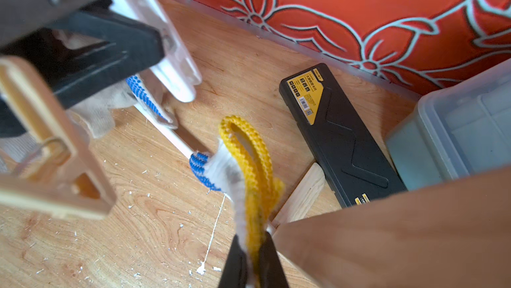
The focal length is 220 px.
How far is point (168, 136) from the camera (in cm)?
34.3
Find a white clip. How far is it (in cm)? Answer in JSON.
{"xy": [165, 36], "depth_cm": 10.9}
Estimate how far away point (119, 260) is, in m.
0.295
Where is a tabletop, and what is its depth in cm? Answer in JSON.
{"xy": [114, 251], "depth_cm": 29.9}
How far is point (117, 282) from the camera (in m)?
0.286
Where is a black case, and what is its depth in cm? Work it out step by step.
Location: (340, 136)
Endpoints: (312, 153), (364, 124)
Span in the image = sqrt((364 - 312)^2 + (153 - 124)^2) = 60 px
Actual span ≈ 9.4 cm
Depth = focal length * actual span / span in the image = 220 * 9.4 / 60 = 34.5 cm
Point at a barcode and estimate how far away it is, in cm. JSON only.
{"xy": [302, 101], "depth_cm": 35.4}
